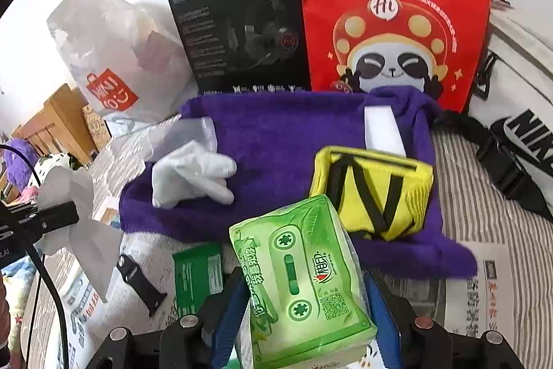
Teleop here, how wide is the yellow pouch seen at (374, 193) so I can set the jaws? Something like 0.100 metres.
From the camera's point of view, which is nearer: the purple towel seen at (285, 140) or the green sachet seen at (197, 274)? I'd say the green sachet.
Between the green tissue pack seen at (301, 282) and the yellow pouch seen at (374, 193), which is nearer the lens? The green tissue pack is closer.
